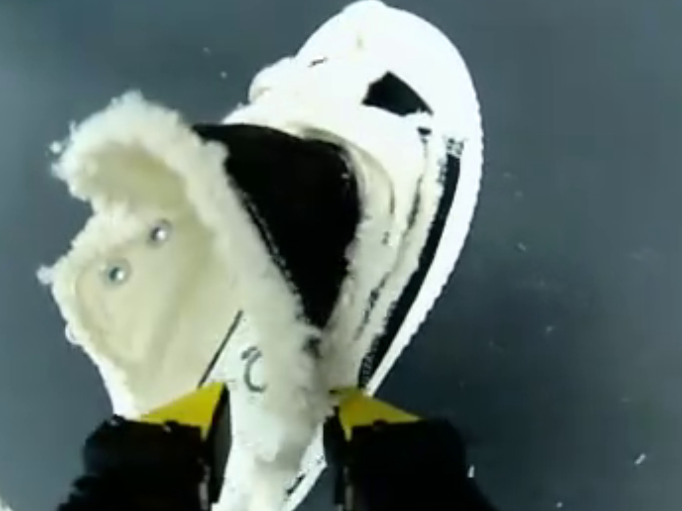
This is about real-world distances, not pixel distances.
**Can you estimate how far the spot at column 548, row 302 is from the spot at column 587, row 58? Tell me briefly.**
Somewhere around 13.8 cm.

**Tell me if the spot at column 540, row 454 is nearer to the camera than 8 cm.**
No

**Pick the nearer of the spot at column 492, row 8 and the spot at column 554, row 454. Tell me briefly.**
the spot at column 554, row 454

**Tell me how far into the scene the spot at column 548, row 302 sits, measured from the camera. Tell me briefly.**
I'd say 17.7 cm.

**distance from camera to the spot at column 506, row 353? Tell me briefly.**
Roughly 17.7 cm from the viewpoint.

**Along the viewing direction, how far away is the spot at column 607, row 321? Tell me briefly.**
The depth is 17.1 cm.

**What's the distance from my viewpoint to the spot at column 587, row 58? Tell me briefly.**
The depth is 18.8 cm.

